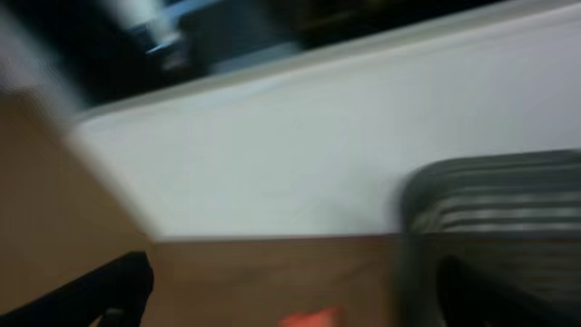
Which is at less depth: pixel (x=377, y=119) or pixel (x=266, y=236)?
Pixel (x=377, y=119) is the nearer one.
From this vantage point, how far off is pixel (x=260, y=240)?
Depth: 0.692 m.
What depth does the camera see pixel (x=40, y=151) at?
That's 0.563 m.
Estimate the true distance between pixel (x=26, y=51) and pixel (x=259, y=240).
The distance is about 0.596 m.
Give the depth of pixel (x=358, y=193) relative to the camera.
It's about 0.565 m away.
